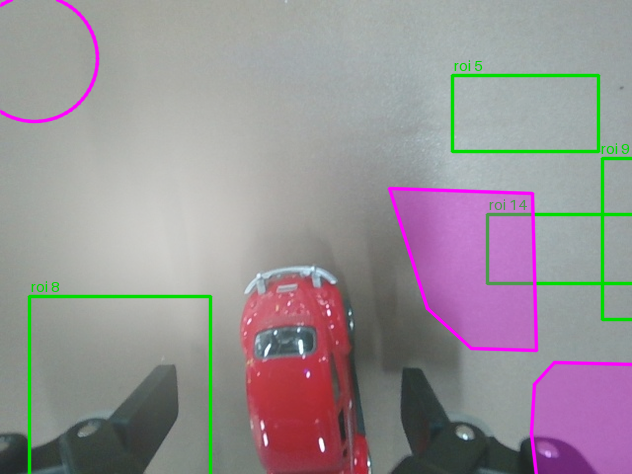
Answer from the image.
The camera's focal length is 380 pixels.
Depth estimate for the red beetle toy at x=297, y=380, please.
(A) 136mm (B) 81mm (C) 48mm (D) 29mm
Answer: A
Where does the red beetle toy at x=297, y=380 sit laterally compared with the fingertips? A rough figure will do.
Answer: Right by 3mm.
